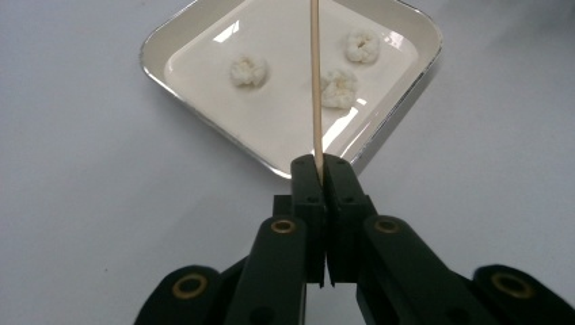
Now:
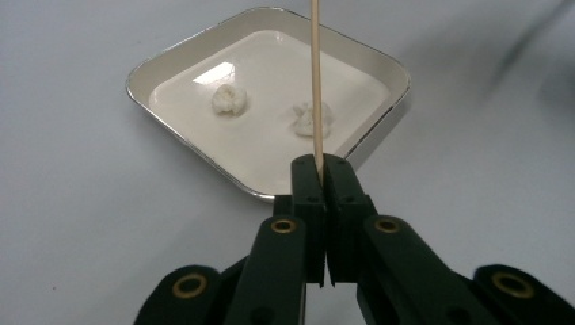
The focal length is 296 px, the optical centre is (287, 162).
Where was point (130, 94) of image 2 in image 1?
[145, 69]
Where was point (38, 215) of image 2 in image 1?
[75, 200]
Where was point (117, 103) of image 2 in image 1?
[132, 77]
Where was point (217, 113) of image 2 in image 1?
[237, 85]
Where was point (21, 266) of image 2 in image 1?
[69, 248]
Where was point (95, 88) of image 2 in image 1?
[107, 61]
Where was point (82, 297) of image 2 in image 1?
[128, 277]
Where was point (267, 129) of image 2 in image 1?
[290, 101]
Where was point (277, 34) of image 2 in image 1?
out of view
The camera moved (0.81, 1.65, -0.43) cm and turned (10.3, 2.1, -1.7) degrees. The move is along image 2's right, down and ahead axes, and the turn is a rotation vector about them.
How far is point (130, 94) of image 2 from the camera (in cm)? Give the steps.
Same point in image 1: (145, 69)
Lens distortion: small
Without the rotation = (145, 69) rotated by (-10.3, -2.1, 1.7) degrees = (139, 120)
Shift in y = 120 - 94 = 26 px
Pixels from centre = 120 - 162 = -42 px
Depth = (focal length * move down - pixels from centre * move ahead) / shift = (296 * 1.65 - (-42) * (-0.43)) / 26 = (488.4 - 18.06) / 26 = 470.34 / 26 = 18.1 cm
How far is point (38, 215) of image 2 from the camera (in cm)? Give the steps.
Same point in image 1: (75, 200)
Lens distortion: small
Without the rotation = (75, 200) rotated by (-10.3, -2.1, 1.7) degrees = (47, 251)
Shift in y = 251 - 215 = 36 px
Pixels from centre = 251 - 162 = 89 px
Depth = (focal length * move down - pixels from centre * move ahead) / shift = (296 * 1.65 - 89 * (-0.43)) / 36 = (488.4 - (-38.27)) / 36 = 526.67 / 36 = 14.6 cm
